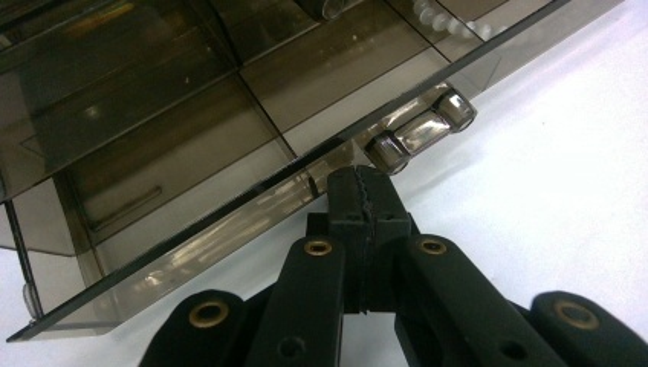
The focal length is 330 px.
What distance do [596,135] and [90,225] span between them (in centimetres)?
17.8

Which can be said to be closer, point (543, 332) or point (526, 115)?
point (543, 332)

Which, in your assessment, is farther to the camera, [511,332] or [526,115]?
[526,115]

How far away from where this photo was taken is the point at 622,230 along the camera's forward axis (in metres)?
0.101

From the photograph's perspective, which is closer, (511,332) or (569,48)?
(511,332)

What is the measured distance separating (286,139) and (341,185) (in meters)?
0.043

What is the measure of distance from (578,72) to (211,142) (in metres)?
0.139

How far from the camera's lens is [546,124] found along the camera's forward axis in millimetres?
115

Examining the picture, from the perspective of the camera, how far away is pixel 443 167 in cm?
11.3

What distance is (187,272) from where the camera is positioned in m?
0.088

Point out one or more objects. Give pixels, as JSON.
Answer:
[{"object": "clear latch", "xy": [421, 132]}]

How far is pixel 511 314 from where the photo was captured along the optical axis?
0.052 m

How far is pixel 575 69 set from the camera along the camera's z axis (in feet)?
0.402

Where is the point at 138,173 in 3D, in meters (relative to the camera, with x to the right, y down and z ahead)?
(-0.068, -0.003, 0.121)

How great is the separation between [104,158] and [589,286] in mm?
169

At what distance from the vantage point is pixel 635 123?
4.44 inches

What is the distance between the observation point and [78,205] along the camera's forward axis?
0.109 m

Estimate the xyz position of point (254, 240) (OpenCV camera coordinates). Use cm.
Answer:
(-2.2, 1.8, 10.5)
